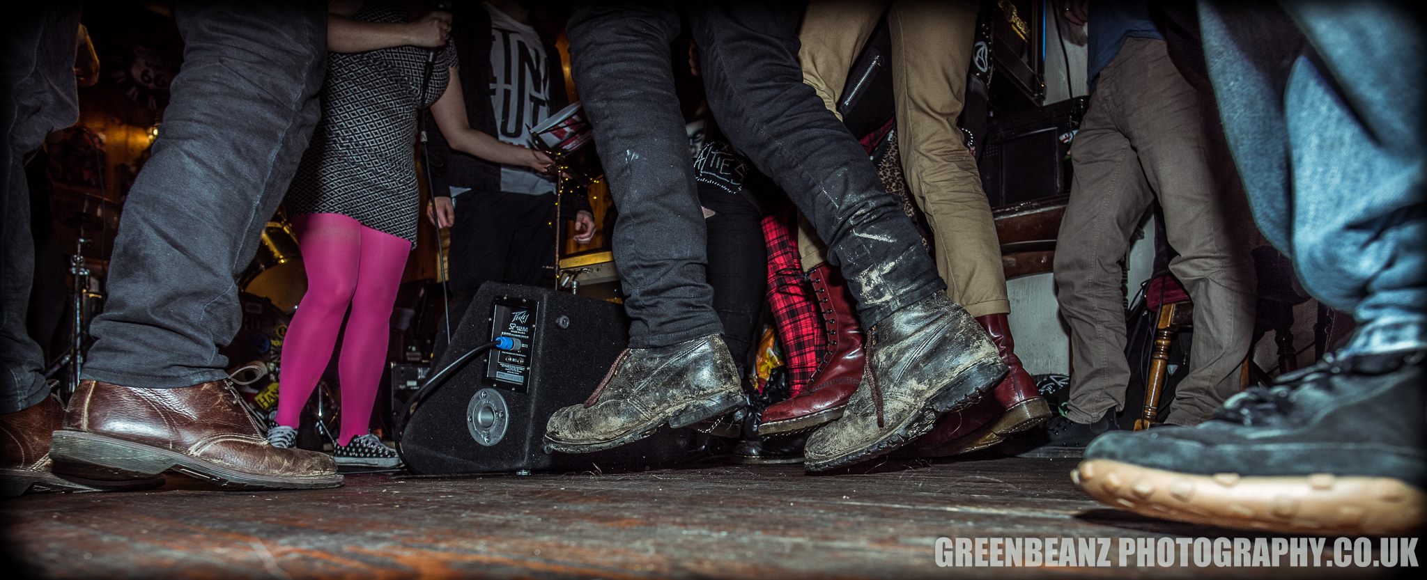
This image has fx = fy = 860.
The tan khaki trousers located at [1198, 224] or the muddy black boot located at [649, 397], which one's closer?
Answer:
the muddy black boot
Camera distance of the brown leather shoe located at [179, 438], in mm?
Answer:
roughly 985 millimetres
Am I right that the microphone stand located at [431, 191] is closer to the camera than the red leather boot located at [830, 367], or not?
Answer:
no
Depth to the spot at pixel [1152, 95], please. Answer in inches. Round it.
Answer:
roughly 74 inches
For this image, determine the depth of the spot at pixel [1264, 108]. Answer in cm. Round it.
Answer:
roughly 81 centimetres
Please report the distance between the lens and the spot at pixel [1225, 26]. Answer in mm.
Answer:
roughly 827 millimetres
